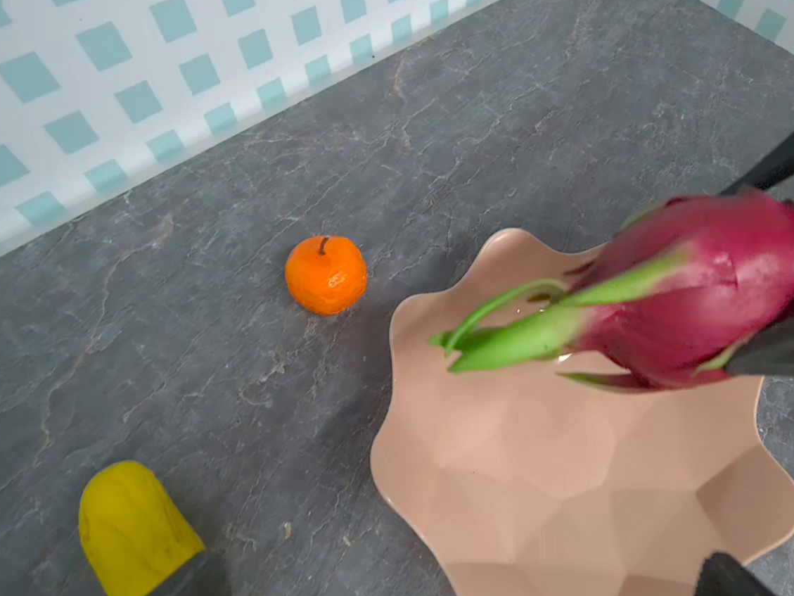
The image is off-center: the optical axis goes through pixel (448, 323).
### Taking the point where the gripper's fingers meet when closed as the origin, give the x, y, z location of the tangerine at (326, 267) in m along the camera axes, x right, y down, z forward.
[-0.098, -0.083, 0.259]

